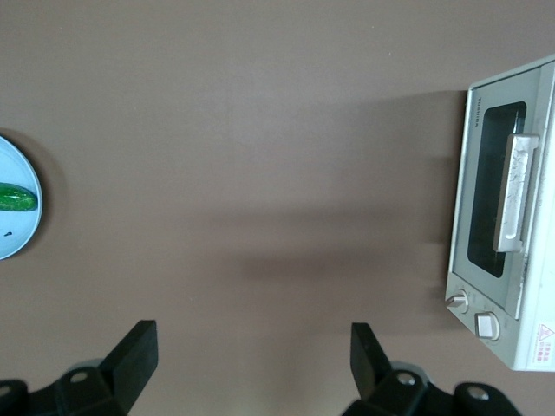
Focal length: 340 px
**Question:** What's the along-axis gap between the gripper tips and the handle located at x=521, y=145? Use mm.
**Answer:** 224mm from the fingertips.

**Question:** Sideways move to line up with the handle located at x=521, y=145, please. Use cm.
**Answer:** From here, 27.2cm to the right.

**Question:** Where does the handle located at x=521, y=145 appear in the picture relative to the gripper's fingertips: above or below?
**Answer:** The handle located at x=521, y=145 appears above the gripper's fingertips in the picture.

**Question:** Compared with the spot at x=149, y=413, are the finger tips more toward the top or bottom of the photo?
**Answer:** The finger tips are nearer the top of the photo than the spot at x=149, y=413.

